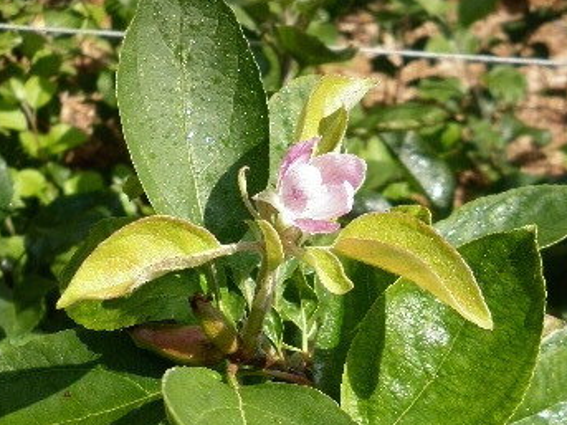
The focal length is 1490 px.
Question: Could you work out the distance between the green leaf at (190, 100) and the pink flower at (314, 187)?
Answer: About 80 millimetres.

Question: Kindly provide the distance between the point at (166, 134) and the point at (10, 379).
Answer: About 94 millimetres.

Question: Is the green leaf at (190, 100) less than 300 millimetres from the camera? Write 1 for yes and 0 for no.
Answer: 0

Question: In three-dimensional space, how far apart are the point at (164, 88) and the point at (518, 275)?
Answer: About 130 millimetres.

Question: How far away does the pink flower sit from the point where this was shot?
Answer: About 426 millimetres.

